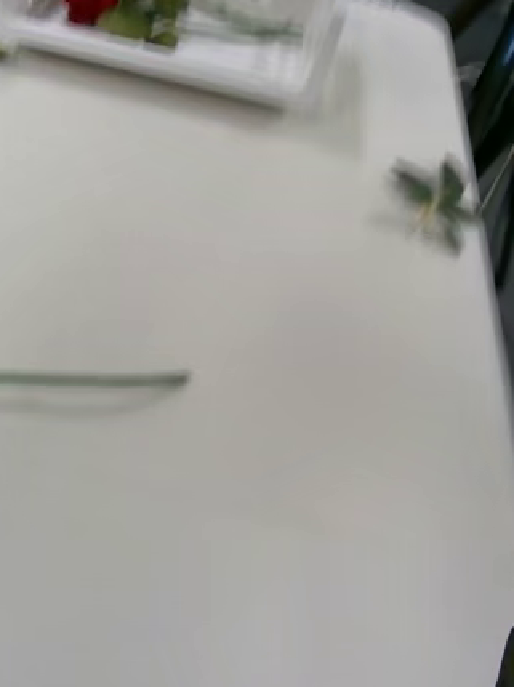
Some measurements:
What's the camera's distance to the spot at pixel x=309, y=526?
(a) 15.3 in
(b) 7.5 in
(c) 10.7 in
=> (a) 15.3 in
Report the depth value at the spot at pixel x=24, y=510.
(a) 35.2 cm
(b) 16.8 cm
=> (a) 35.2 cm
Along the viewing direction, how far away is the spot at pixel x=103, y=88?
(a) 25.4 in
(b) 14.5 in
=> (a) 25.4 in
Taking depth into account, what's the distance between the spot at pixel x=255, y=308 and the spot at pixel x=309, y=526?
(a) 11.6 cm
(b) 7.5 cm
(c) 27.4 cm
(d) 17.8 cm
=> (d) 17.8 cm
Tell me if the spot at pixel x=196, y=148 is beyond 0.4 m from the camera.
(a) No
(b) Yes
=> (b) Yes
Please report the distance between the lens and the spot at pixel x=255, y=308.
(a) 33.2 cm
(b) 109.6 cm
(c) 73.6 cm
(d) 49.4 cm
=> (d) 49.4 cm
